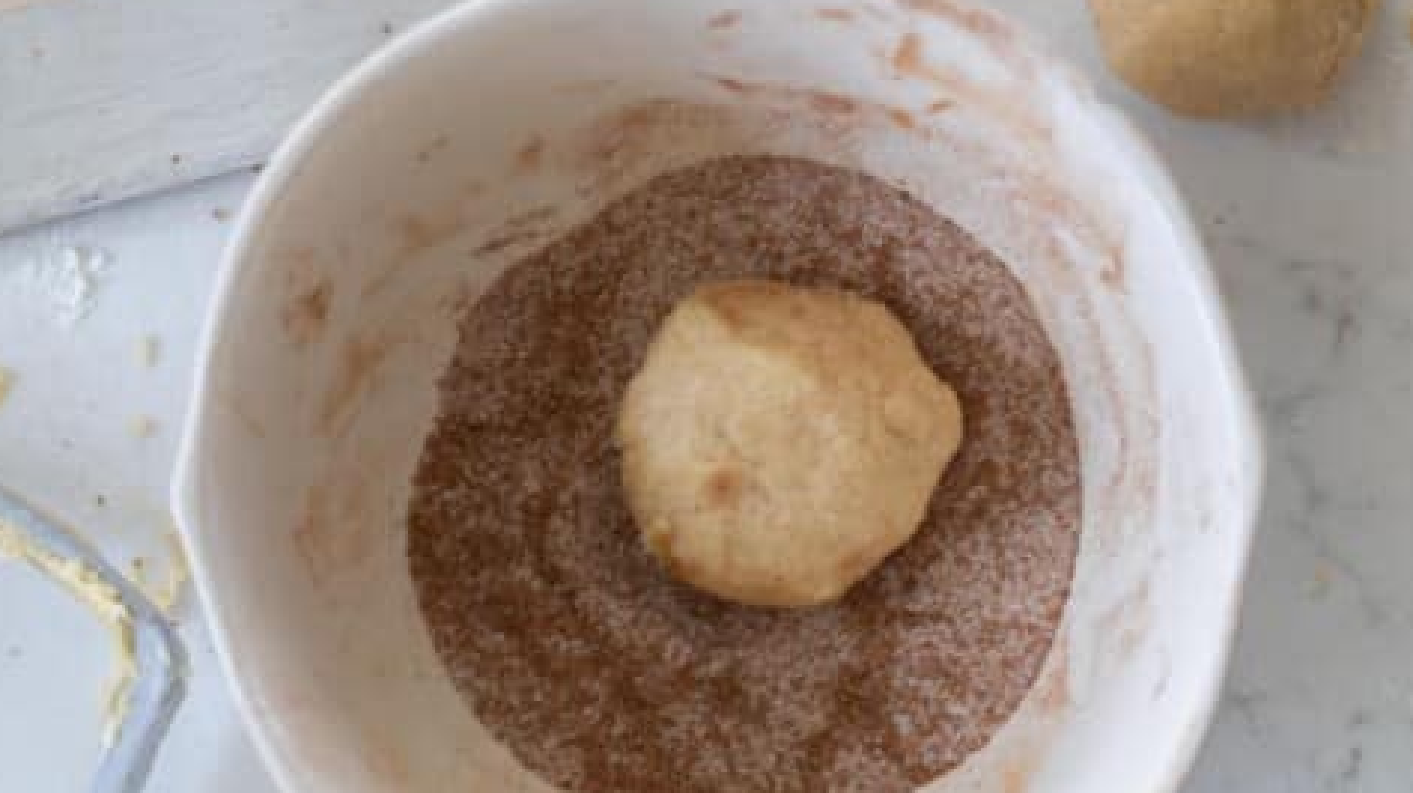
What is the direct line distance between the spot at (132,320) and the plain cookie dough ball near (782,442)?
8.9 cm

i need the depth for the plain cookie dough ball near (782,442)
49.5 cm

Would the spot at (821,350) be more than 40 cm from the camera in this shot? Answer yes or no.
yes

